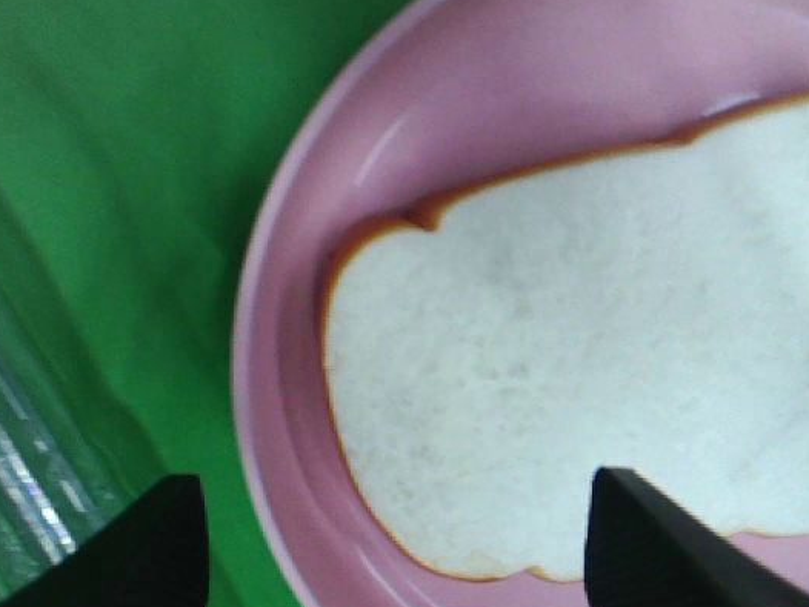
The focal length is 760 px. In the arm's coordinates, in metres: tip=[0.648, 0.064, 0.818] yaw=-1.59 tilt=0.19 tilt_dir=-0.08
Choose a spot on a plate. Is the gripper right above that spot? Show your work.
Plate: pixel (480, 83)
Going straight down, the gripper lands at: (385, 413)
Error right in the picture ≈ 0.021 m
Error up in the picture ≈ 0.077 m
Picture right, in the arm's axes = (cos(yaw), sin(yaw)) = (cos(-1.59), sin(-1.59)) = (-0.019, -1.000)
Picture up, in the arm's axes = (-sin(yaw), cos(yaw)) = (1.000, -0.019)
Move = error right × picture right + error up × picture up = 0.021 × (-0.019, -1.000) + 0.077 × (1.000, -0.019) = (0.077, -0.022) m
Goal = tip + move = (0.648, 0.064) + (0.077, -0.022) = (0.725, 0.042) m
Length of the move = √(0.077² + (-0.022)²) = 0.080 m
Lined up (within 0.02 m)? 0.080 ≥ 0.02, so no
